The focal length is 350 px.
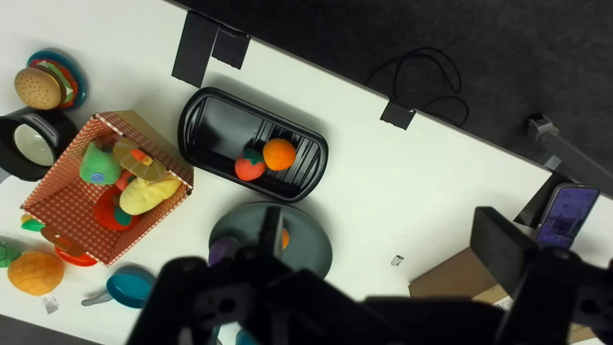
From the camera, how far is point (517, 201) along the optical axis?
2.138ft

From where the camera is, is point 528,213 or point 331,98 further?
point 528,213

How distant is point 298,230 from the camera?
705 mm

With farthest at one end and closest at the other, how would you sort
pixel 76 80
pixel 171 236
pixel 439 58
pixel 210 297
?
pixel 439 58
pixel 171 236
pixel 76 80
pixel 210 297

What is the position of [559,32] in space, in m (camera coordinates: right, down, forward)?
(0.865, -0.485, 1.212)

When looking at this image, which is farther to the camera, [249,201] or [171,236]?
[171,236]

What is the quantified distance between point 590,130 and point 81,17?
5.481ft

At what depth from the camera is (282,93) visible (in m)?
0.577

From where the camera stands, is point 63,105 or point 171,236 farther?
point 171,236

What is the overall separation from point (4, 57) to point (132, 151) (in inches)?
11.35

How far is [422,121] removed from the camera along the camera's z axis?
58.7cm

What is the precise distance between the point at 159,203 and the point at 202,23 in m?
0.319

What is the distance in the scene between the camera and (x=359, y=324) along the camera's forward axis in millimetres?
77

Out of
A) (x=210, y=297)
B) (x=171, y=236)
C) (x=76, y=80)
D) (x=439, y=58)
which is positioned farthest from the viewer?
(x=439, y=58)

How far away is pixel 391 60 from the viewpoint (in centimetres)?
129.8

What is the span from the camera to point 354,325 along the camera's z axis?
0.076 m

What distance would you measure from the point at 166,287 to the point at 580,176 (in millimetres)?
1367

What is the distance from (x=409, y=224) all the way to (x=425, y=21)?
84.9cm

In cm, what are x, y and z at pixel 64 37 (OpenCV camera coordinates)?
(-38.4, -21.4, 55.4)

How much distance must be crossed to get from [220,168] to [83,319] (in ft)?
2.083

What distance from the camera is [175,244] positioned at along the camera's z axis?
2.481 ft

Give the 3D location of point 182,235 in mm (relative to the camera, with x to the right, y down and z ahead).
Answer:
(-266, 129, 741)

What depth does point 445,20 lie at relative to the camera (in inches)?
48.04
